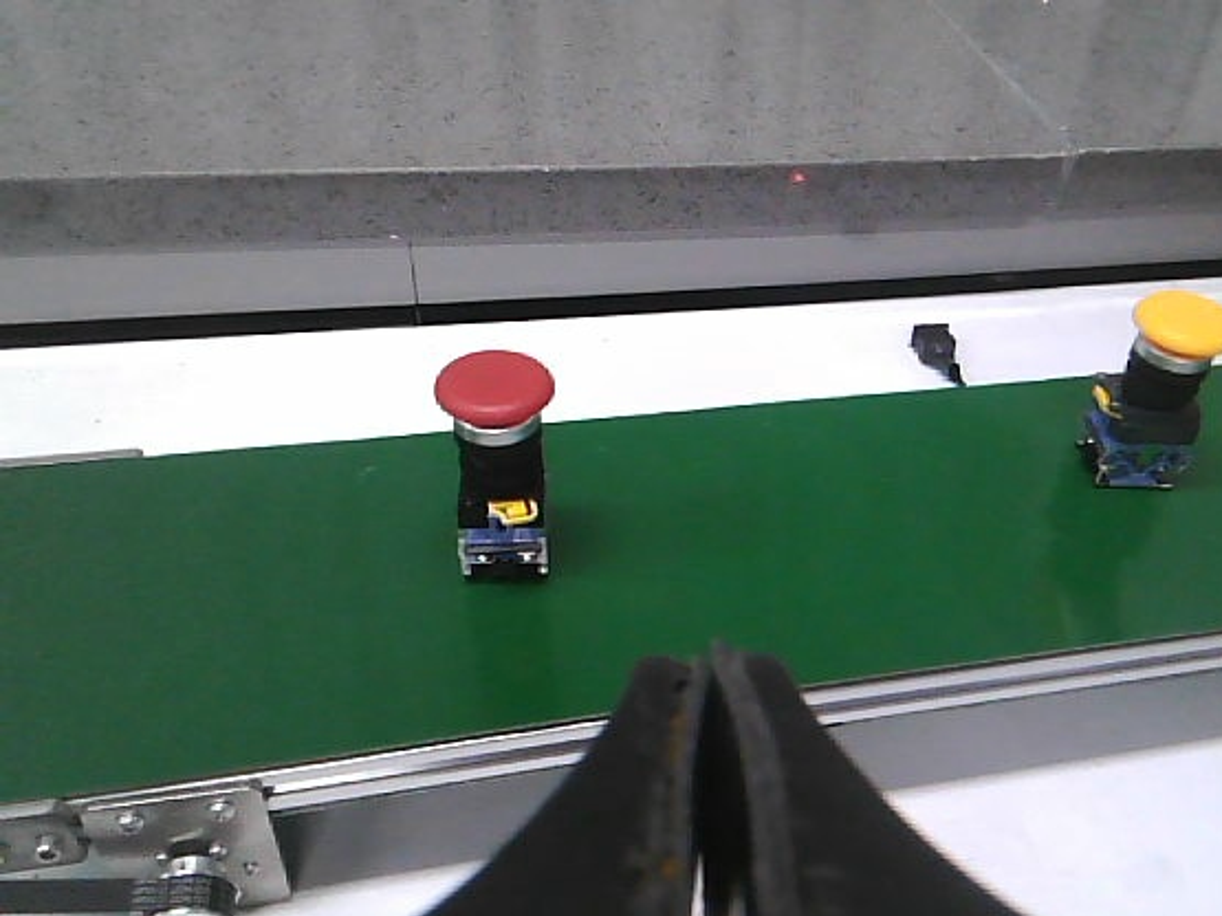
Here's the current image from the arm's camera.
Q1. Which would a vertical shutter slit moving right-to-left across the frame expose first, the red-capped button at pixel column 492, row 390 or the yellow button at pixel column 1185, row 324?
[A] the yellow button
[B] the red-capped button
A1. A

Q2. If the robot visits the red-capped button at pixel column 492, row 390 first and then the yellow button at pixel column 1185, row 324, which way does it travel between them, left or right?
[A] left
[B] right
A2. B

